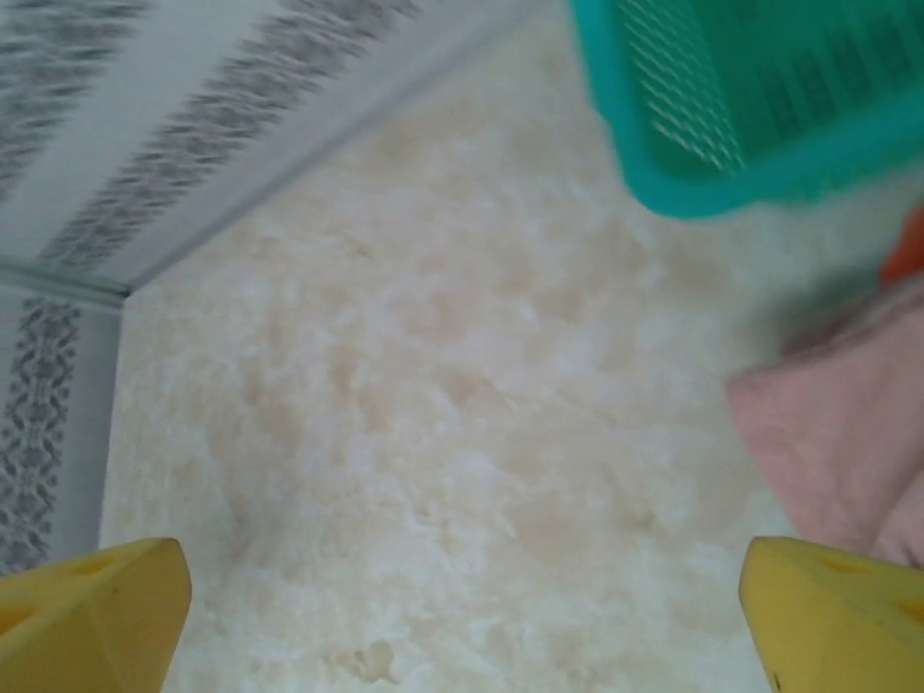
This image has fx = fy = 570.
> The basket @ (751,87) vs the pink shorts @ (838,435), closer to tool tip?
The pink shorts.
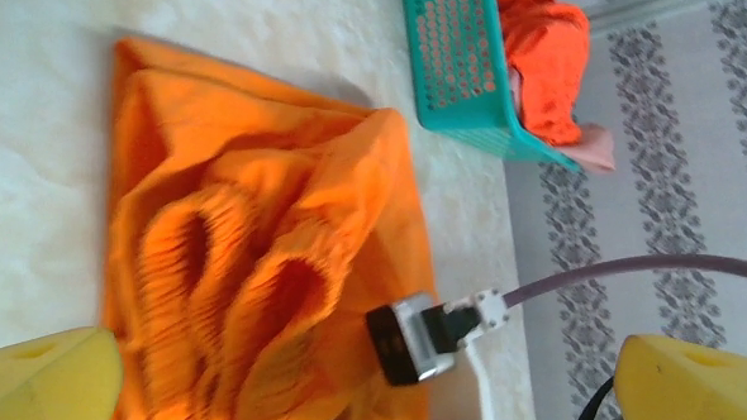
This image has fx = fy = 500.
> The gathered waist vs the basket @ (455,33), closer to tool tip?
The gathered waist.
